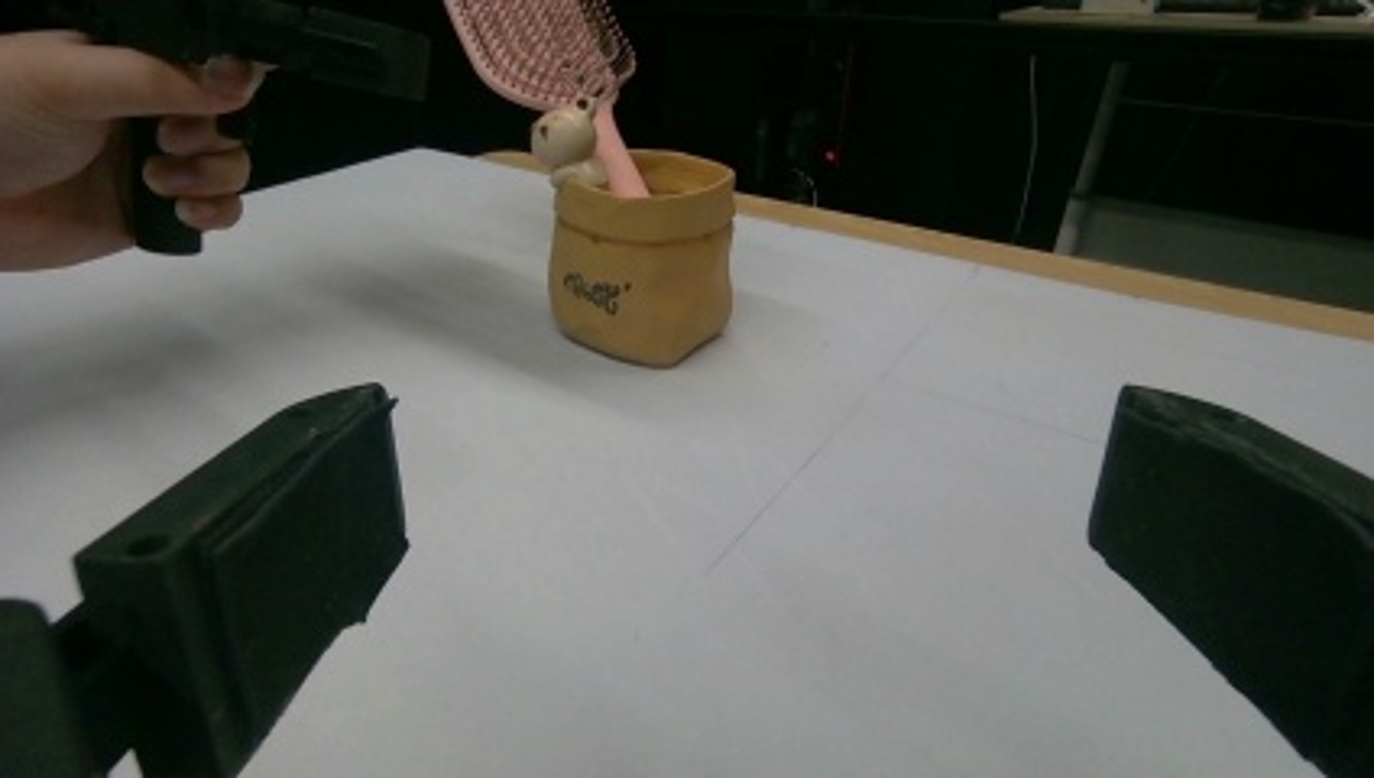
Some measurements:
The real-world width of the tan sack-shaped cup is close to 7.7 centimetres.
